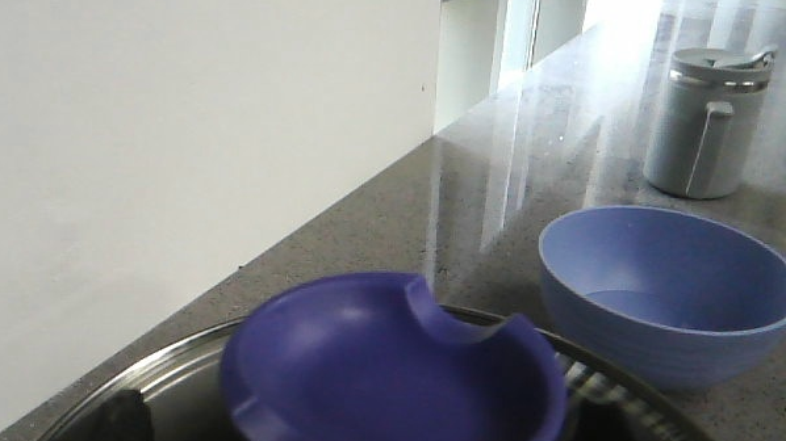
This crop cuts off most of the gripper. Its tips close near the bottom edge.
Q1. how far the blue bowl at pixel (381, 399) from gripper fingers
Measure in centimeters. Answer in a sentence.
A1. Distance from the claw tips to the blue bowl at pixel (381, 399) is estimated at 1.3 centimeters.

